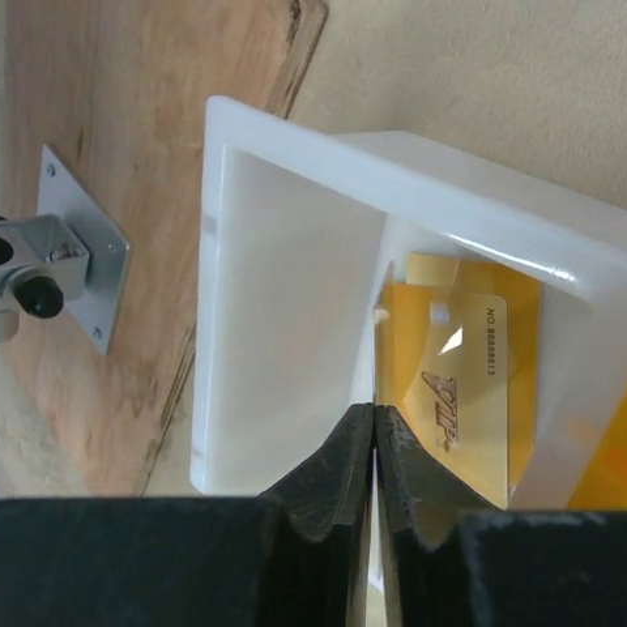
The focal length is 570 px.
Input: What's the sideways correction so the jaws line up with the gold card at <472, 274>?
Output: It's 3.4 cm right.
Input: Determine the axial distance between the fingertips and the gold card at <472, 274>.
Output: 6.6 cm in the pointing direction.
